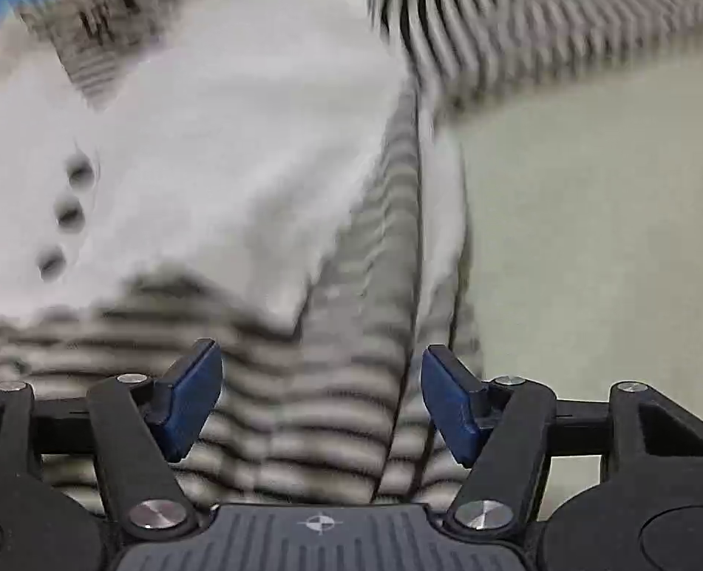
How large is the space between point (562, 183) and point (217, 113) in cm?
23.1

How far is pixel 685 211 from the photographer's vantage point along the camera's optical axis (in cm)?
25.3

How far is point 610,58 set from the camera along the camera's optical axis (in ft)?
1.06

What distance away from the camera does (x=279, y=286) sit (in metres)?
0.27

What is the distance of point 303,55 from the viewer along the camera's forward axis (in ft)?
1.24

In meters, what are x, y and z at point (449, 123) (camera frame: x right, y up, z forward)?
(0.058, 0.094, 0.313)

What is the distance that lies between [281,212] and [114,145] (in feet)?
0.55

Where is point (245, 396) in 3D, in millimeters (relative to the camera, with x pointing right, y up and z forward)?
(-47, -50, 244)

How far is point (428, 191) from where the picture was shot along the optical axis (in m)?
0.29

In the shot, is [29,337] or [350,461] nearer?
[350,461]

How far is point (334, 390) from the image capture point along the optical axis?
0.23 metres

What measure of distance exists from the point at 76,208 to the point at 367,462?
0.26 meters

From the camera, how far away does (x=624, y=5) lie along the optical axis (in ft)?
1.17

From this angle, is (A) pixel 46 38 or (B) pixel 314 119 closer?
(B) pixel 314 119

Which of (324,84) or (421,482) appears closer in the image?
(421,482)

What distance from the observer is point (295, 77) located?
0.36 metres

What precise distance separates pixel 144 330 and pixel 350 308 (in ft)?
0.33

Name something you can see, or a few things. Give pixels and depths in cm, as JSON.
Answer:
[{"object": "striped hem", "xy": [269, 393], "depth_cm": 24.3}]
